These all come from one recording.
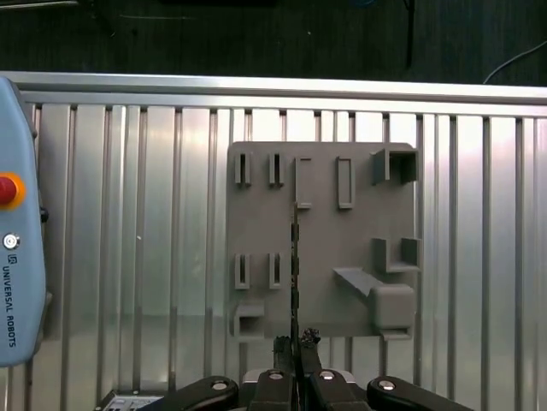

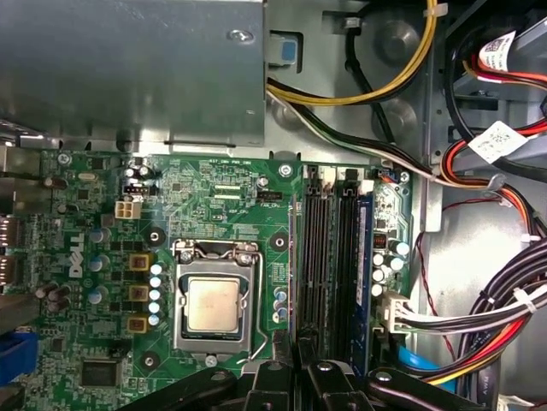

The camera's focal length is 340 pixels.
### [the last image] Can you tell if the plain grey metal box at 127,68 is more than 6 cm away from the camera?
yes

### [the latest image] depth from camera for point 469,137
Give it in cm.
approximately 14.8 cm

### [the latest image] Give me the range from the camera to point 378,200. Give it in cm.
approximately 20.8 cm

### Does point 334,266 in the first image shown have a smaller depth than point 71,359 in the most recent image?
no

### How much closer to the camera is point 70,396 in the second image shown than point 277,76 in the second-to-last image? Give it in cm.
97.2 cm

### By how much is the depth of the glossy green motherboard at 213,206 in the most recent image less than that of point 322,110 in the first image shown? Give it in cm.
18.2 cm

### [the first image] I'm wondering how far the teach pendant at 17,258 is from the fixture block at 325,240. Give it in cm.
approximately 31.3 cm

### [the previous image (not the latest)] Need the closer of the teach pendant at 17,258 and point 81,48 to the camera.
the teach pendant at 17,258

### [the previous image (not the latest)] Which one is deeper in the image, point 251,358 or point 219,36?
point 219,36

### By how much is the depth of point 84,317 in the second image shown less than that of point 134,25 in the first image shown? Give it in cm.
96.2 cm

